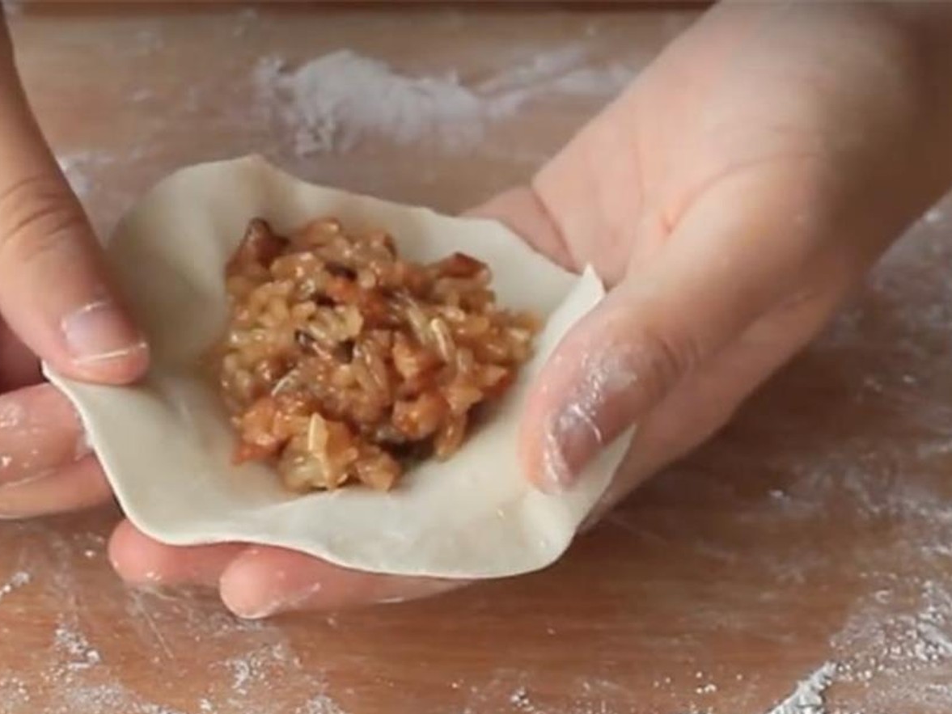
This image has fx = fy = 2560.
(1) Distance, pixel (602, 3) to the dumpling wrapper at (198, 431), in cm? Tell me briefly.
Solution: The real-world distance between pixel (602, 3) and the dumpling wrapper at (198, 431) is approximately 17.6 cm.
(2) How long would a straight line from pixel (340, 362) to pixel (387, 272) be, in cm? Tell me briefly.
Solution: In the real scene, pixel (340, 362) and pixel (387, 272) are separated by 1.9 cm, point to point.
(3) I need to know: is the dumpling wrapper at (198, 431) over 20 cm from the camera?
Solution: yes
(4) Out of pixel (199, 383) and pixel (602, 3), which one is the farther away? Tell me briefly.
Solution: Of pixel (199, 383) and pixel (602, 3), the camera is farther from pixel (602, 3).
